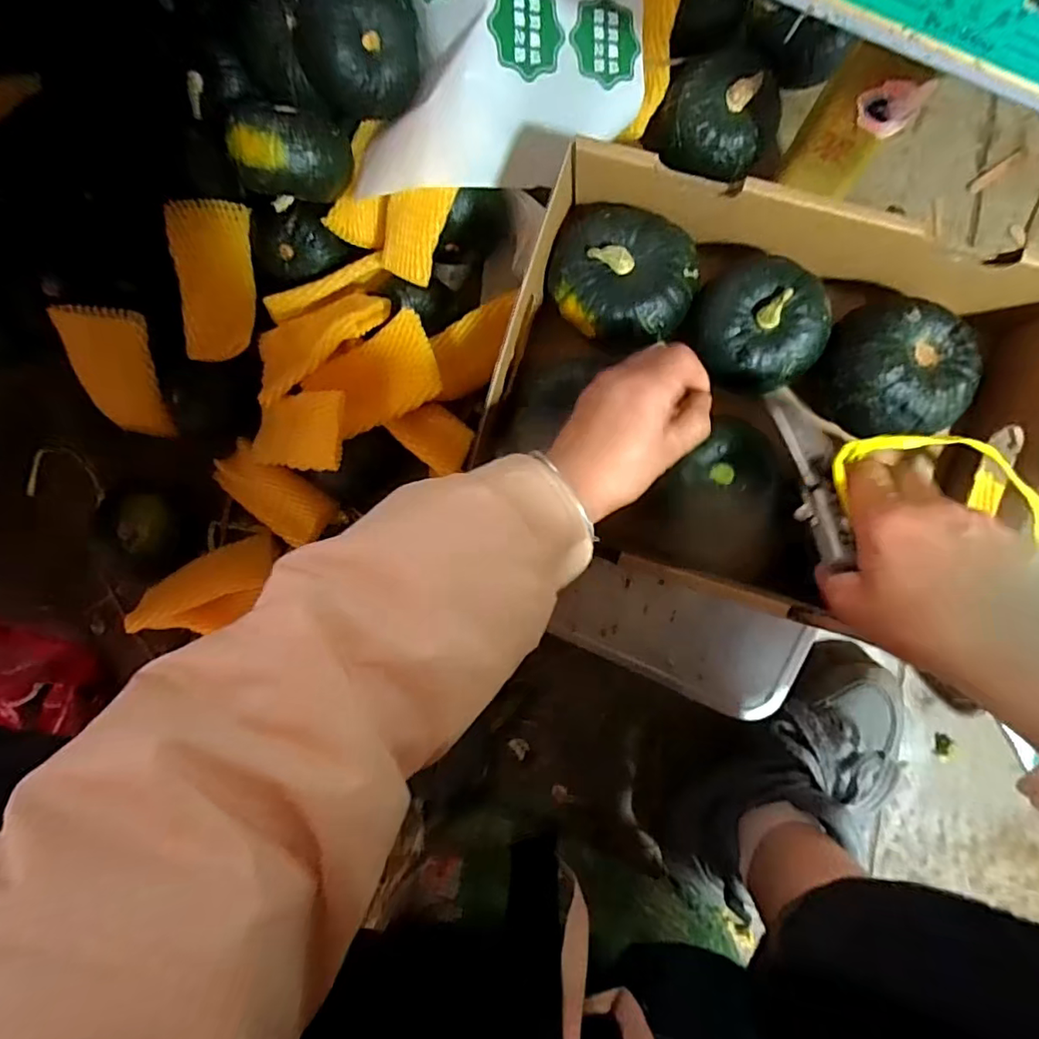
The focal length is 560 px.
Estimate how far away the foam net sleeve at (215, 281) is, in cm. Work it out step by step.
Edge pixels: (205, 199), (217, 362)
Actual size ≈ 15.0 cm
Apparent size = √((217 - 205)² + (362 - 199)²) = 163 px
Distance from the camera = focal length · actual size / apparent size = 560 · 15.0 / 163 = 51.5 cm
